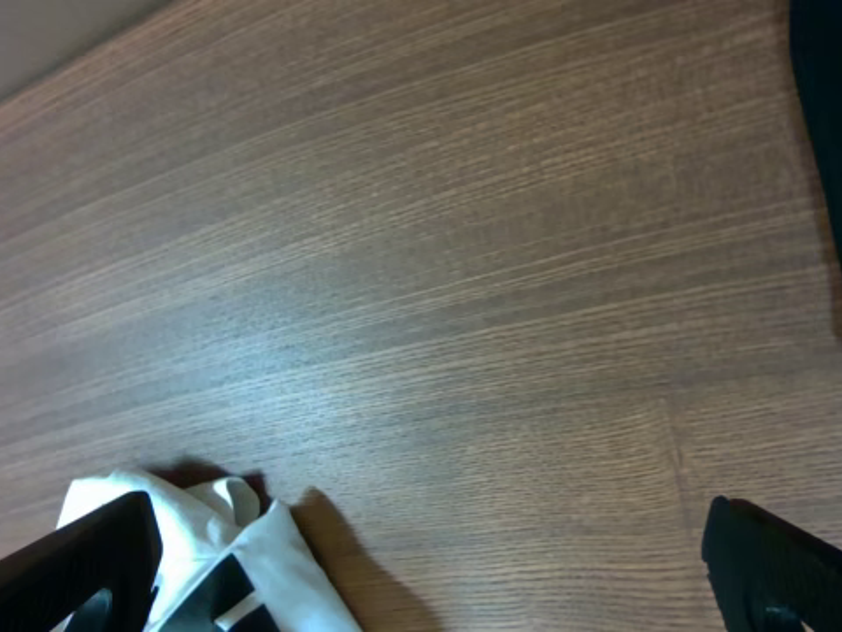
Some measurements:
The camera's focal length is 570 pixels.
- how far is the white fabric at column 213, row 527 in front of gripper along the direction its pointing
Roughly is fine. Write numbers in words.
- fifteen centimetres
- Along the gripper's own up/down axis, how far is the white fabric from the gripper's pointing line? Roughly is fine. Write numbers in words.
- fifteen centimetres down
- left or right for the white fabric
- left
